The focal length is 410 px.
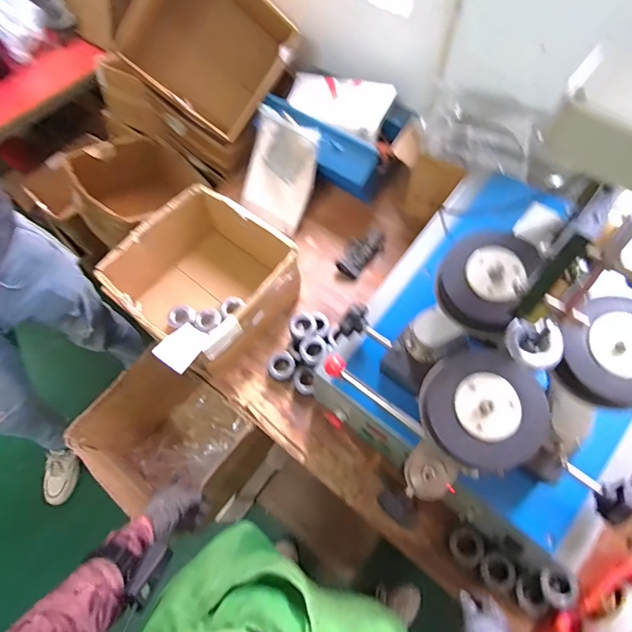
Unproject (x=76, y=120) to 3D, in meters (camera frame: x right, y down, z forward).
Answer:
(-0.923, -0.753, 1.572)

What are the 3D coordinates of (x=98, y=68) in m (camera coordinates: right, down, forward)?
(-0.722, -0.821, 1.352)

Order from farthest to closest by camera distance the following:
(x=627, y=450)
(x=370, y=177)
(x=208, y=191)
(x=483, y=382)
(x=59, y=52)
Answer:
(x=59, y=52) > (x=370, y=177) > (x=208, y=191) > (x=627, y=450) > (x=483, y=382)

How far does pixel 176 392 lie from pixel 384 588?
0.838 meters

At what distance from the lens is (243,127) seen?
1086 mm

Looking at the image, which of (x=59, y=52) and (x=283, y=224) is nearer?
(x=283, y=224)

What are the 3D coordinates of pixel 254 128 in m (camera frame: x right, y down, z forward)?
(-0.162, -0.497, 1.085)

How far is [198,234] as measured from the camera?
1.017 m

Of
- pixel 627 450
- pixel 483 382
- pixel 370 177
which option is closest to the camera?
pixel 483 382

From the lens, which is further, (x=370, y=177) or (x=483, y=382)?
(x=370, y=177)

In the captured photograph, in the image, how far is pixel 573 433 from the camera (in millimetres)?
566

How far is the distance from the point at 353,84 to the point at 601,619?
117.9 cm

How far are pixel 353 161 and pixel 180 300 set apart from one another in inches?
21.88

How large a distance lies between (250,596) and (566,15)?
3.487ft

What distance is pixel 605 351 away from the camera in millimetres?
477

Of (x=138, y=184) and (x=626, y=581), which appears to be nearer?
(x=626, y=581)

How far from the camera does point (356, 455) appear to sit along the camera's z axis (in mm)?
835

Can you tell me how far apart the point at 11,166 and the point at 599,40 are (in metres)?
1.897

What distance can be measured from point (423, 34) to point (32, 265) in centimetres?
95.5

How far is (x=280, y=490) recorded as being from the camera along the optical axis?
1.373 metres

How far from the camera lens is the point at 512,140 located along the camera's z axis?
2.856 feet

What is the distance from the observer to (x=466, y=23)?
0.828 m

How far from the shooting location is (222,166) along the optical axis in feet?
3.922
